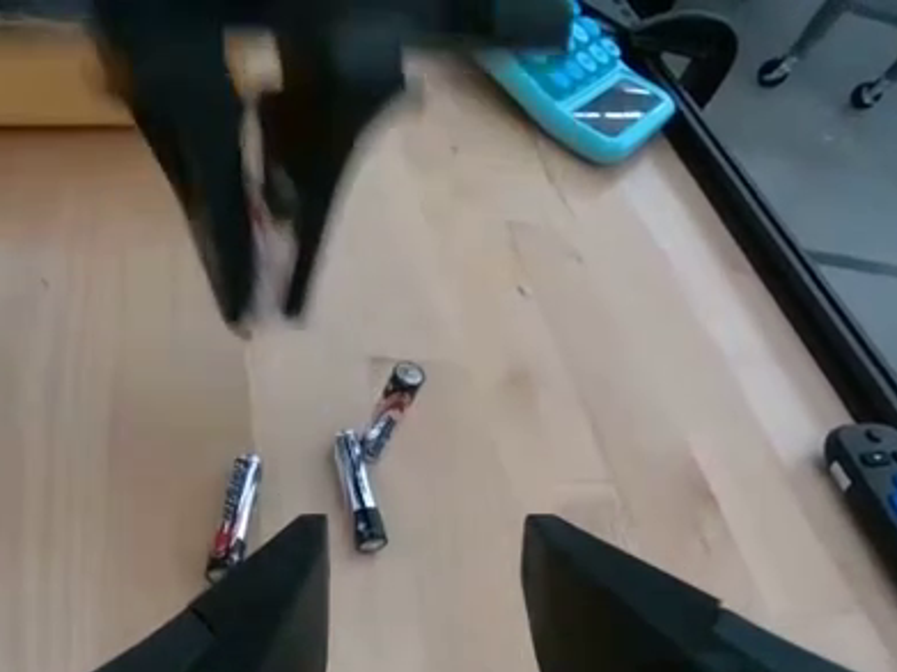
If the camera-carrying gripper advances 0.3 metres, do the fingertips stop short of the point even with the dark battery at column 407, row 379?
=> no
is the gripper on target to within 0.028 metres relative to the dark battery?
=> yes
